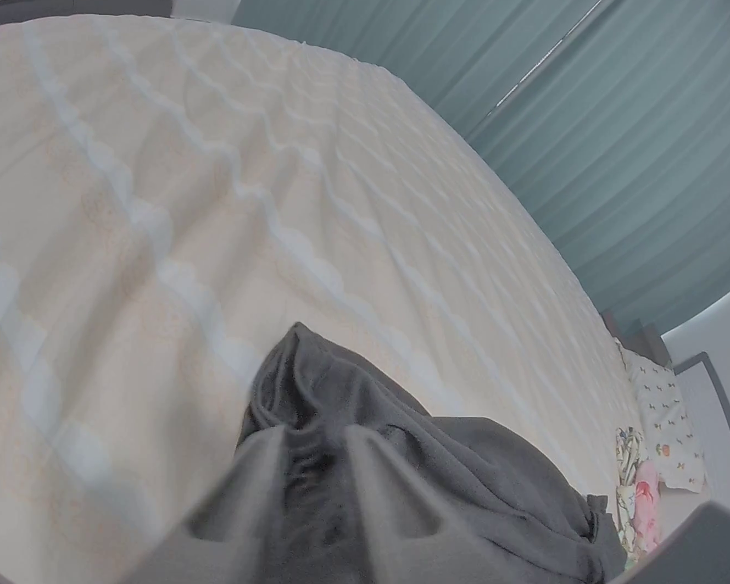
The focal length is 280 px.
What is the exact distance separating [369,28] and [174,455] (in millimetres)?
1896

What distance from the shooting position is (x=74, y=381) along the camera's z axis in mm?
68

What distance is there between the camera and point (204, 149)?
0.552ft

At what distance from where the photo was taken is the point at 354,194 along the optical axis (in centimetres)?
25.8

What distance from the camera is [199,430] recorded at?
0.092m

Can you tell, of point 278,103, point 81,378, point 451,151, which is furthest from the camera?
point 451,151

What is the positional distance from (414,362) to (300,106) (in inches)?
12.31

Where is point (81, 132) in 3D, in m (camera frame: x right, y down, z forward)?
(-0.171, -0.101, 0.107)

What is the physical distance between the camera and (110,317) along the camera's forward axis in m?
0.087

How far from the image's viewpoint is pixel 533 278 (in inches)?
21.12

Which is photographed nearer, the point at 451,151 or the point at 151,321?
the point at 151,321

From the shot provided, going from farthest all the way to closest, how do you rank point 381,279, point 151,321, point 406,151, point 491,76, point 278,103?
point 491,76, point 406,151, point 278,103, point 381,279, point 151,321

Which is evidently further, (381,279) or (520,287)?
(520,287)

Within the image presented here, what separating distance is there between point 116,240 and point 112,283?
24 mm

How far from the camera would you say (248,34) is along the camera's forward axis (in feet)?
1.075

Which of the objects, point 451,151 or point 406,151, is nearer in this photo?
point 406,151

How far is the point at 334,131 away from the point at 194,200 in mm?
229

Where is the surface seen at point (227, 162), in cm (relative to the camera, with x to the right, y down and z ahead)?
(-9.5, -9.3, 17.6)

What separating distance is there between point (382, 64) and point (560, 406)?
170.9 centimetres

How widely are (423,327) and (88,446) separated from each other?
20.9 centimetres

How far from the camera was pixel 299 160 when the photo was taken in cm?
23.2

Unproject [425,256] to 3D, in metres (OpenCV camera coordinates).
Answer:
(0.059, -0.034, 0.276)

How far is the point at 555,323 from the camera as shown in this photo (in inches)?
19.54
